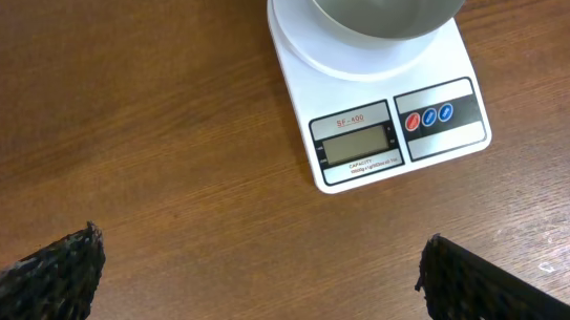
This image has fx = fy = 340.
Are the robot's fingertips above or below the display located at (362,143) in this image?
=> below
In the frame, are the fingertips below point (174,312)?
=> no
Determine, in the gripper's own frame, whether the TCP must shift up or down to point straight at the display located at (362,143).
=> down
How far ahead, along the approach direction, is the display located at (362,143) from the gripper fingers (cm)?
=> 17.5 centimeters
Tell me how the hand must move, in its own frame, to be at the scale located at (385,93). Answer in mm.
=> 97 millimeters right, 23 millimeters down and 195 millimeters forward
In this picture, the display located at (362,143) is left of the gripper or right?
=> right
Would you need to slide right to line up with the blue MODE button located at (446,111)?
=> yes
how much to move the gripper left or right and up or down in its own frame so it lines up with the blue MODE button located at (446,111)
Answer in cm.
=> 14.9 centimeters right and 3.6 centimeters down
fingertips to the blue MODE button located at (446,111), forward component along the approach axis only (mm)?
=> 190 millimeters
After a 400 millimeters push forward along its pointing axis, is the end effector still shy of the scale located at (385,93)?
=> no
